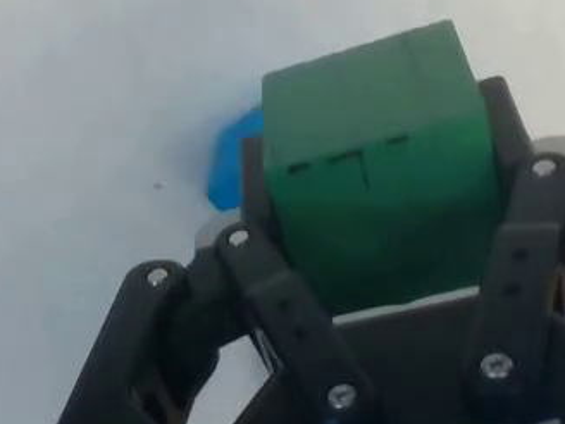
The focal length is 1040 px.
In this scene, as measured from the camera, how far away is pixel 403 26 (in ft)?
1.404

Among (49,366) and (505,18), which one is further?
(49,366)

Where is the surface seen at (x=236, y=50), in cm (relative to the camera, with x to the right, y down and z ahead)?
(-1.9, -6.6, 43.9)

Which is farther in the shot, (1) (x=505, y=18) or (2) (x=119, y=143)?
(2) (x=119, y=143)

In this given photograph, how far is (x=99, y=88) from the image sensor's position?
45.4 centimetres

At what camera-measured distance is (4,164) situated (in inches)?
18.85

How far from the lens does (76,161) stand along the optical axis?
47.4 cm

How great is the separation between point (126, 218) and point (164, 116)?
0.058 meters

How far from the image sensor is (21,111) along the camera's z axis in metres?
0.463

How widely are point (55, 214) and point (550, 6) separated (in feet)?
0.775

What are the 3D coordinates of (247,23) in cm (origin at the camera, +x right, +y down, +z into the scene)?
(-1.4, -7.6, 43.2)

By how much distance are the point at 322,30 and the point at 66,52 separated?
108mm

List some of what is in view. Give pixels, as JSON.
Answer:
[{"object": "green block", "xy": [381, 183]}]

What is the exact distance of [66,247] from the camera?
50.1 cm

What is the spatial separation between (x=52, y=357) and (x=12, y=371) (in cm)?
2.6

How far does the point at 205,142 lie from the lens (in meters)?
0.464

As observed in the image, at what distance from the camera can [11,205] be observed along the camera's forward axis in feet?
1.611
